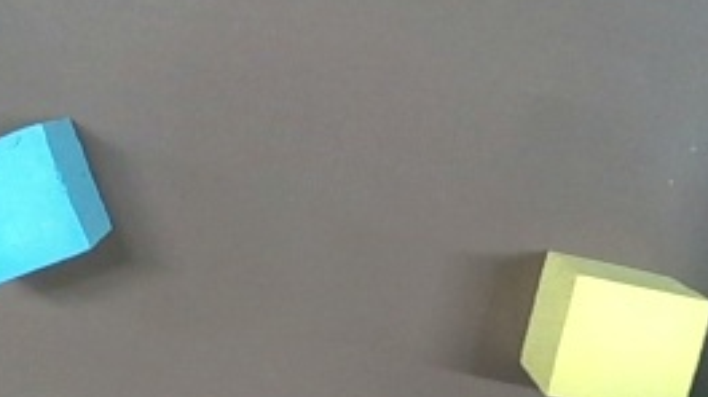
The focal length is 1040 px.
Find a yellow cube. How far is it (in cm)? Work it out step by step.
Position in the image: (615, 339)
Endpoints: (531, 320), (699, 357)
Span in pixels = √((699 - 531)² + (357 - 320)²) = 172 px
Physical span ≈ 7.8 cm
Distance from the camera = focal length · physical span / span in pixels = 1040 · 7.8 / 172 = 47.2 cm
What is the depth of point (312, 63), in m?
0.504
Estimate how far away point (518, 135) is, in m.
0.508
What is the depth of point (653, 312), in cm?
46.0
